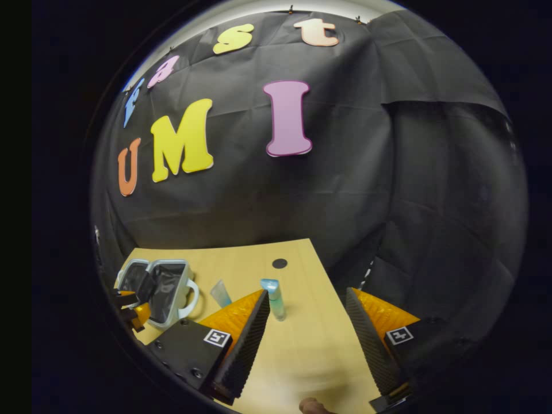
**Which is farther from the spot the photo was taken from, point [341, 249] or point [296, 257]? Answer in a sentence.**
Point [341, 249] is farther.

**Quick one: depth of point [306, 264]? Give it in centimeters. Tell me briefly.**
63.5cm or so.

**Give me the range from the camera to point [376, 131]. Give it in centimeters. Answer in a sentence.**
The camera is 66.5cm from point [376, 131].

